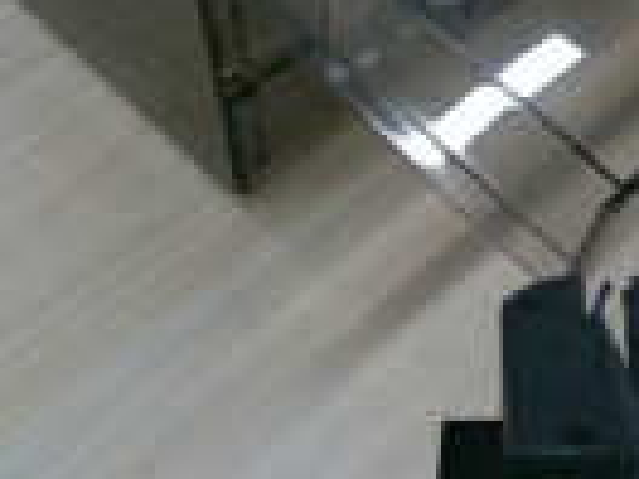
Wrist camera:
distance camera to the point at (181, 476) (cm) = 22.6
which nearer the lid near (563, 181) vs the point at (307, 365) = lid near (563, 181)
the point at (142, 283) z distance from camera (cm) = 25.3
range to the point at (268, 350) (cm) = 24.1
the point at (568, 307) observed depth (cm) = 10.4
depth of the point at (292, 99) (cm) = 25.0
